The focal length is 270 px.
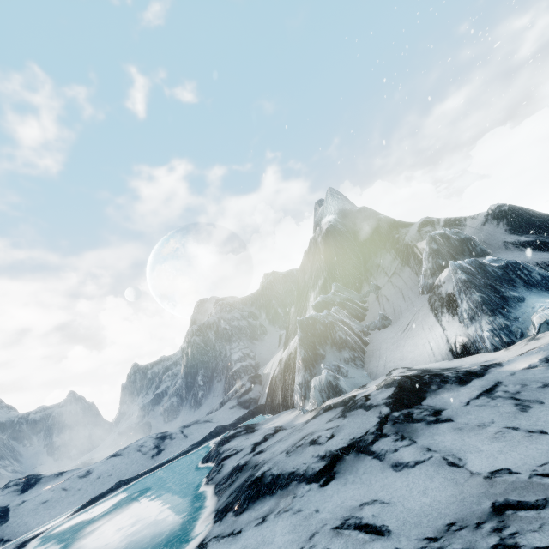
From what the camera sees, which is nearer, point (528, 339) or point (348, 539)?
point (348, 539)

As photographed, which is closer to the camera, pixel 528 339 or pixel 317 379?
pixel 528 339

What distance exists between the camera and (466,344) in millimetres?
17047

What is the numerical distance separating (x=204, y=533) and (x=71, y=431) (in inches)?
3452

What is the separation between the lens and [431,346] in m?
19.5

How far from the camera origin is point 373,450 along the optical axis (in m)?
8.63

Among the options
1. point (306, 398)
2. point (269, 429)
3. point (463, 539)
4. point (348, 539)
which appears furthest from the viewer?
point (306, 398)

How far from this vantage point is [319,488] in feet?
26.3

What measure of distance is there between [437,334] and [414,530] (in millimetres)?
17654

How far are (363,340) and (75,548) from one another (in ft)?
76.6

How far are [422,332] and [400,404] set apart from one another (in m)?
12.9

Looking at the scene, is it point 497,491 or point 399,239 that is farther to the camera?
point 399,239

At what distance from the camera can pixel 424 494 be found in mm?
5953

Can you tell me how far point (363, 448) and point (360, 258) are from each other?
36547 millimetres

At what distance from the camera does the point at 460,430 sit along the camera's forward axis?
25.9 feet

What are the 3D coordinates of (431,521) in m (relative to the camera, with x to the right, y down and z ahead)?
(2.88, 4.53, 5.04)

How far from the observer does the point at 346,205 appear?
180 ft

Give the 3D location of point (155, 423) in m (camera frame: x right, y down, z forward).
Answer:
(-26.13, 32.73, 60.38)

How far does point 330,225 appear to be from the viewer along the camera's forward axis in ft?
168

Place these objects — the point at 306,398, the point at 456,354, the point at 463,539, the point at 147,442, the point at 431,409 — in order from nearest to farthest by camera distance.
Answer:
1. the point at 463,539
2. the point at 431,409
3. the point at 456,354
4. the point at 306,398
5. the point at 147,442

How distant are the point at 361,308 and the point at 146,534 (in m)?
28.2

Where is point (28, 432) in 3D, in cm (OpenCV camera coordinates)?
(-6446, 4151, 7200)

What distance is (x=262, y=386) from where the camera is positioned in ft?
146
